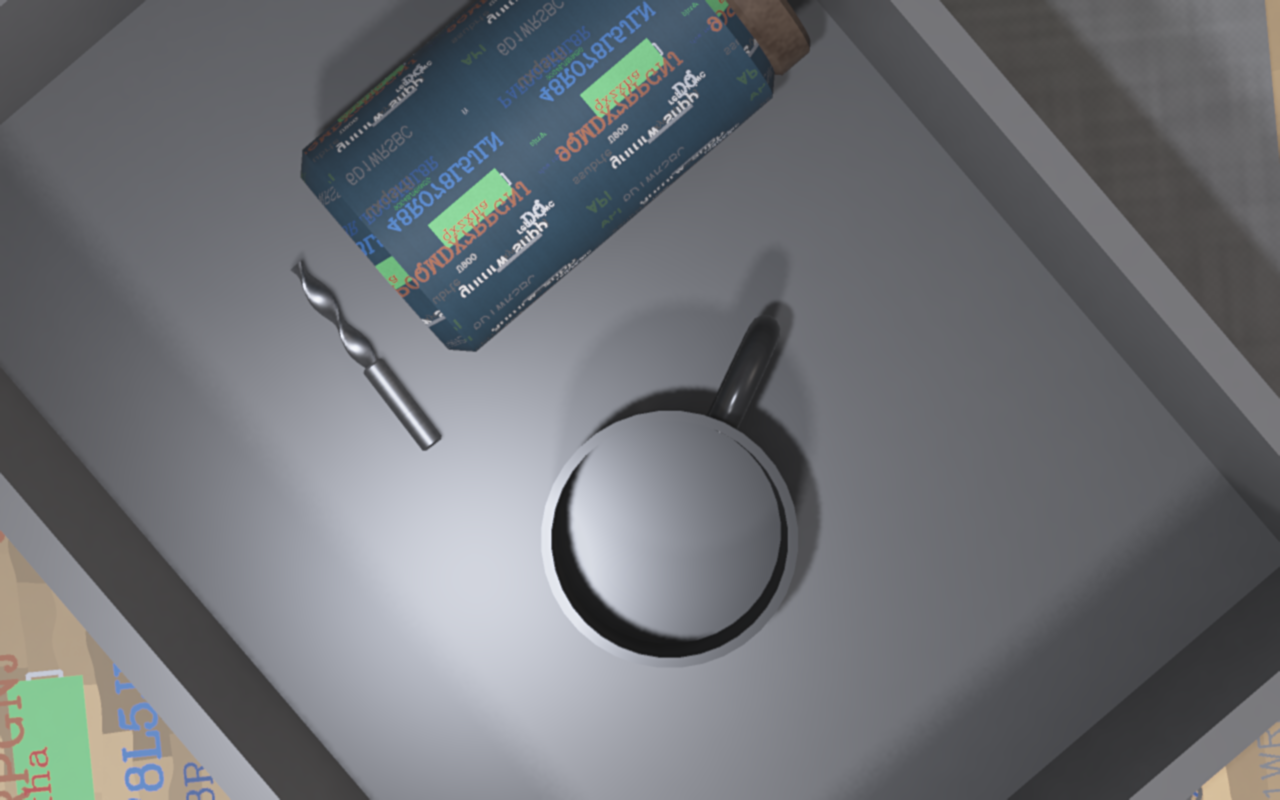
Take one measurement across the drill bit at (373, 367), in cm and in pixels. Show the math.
Physical size ~ 7.3 cm
Opposite edges: (296, 265), (433, 445)
Size in pixels = sqrt((433 - 296)**2 + (445 - 265)**2) = 226 px
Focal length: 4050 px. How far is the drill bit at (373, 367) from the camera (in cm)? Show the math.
Distance from the camera = focal length * physical size / size in pixels = 4050 * 7.3 / 226 = 130.8 cm
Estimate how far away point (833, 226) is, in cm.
131.5
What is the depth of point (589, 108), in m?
1.22
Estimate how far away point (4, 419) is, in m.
1.23
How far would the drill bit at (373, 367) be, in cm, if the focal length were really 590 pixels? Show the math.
Distance from the camera = focal length * physical size / size in pixels = 590 * 7.3 / 226 = 19.1 cm
